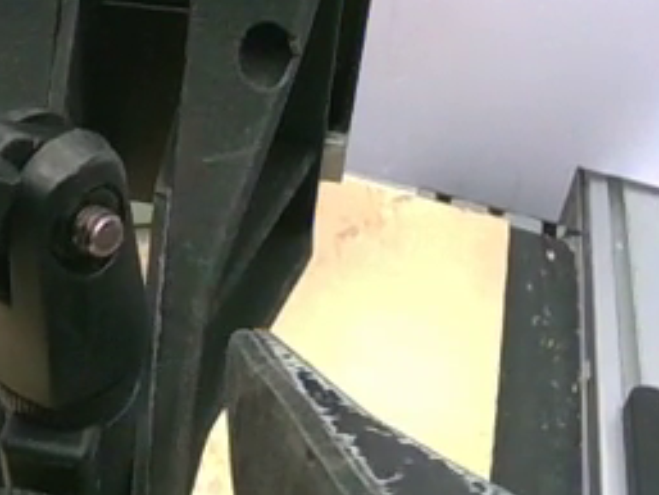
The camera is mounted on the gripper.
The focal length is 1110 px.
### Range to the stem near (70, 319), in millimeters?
About 134 mm

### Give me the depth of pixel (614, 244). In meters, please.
About 0.631 m

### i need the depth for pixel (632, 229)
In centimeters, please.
About 64.5 cm

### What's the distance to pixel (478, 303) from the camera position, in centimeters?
About 56.1 cm

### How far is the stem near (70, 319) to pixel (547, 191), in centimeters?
About 58.7 cm

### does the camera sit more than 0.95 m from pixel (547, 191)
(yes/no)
No

